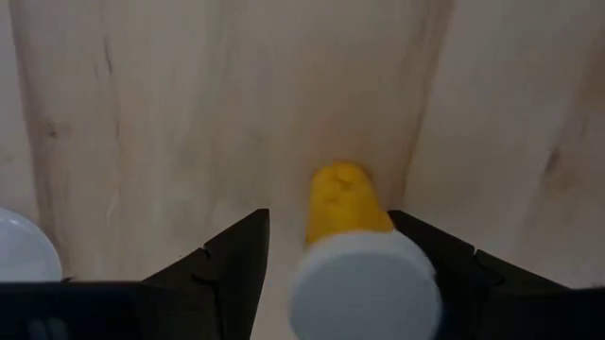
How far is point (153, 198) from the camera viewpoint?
0.377ft

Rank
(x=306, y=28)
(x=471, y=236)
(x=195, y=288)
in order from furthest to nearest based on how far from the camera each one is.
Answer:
(x=471, y=236) > (x=306, y=28) > (x=195, y=288)

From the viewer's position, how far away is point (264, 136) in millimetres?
107

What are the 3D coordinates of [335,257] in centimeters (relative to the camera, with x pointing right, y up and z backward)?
(0.5, -1.4, -5.2)

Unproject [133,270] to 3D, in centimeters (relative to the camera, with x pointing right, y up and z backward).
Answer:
(-7.0, -4.0, -12.4)

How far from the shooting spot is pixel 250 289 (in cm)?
8.3

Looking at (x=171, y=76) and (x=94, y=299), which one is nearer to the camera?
(x=94, y=299)

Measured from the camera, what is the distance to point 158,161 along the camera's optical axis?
0.111 meters

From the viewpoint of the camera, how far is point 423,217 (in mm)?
115

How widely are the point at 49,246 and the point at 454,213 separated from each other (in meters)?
0.159

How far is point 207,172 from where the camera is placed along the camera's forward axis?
112mm

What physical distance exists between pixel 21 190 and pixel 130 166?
0.147 ft

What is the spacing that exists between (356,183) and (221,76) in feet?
0.186

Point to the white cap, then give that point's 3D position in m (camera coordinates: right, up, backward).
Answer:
[364, 287], at (0.010, -0.020, -0.053)

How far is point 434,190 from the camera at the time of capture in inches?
4.41

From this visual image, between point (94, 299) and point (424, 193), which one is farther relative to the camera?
point (424, 193)

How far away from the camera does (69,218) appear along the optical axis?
0.118m

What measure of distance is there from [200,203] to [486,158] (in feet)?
0.345
